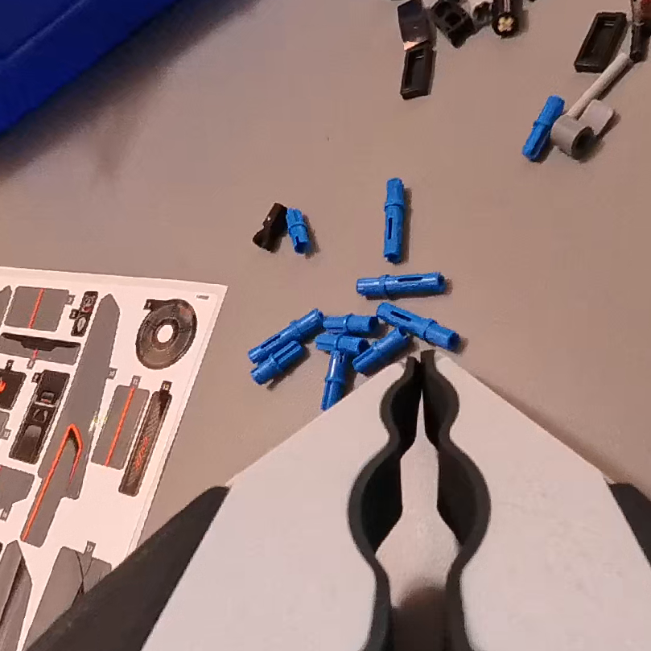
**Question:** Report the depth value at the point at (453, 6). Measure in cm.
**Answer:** That's 20.1 centimeters.

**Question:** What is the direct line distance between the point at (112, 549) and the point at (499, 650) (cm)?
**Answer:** About 15.3 centimeters, straight-line.

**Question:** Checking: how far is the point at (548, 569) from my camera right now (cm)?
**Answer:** It's about 7.4 centimeters away.

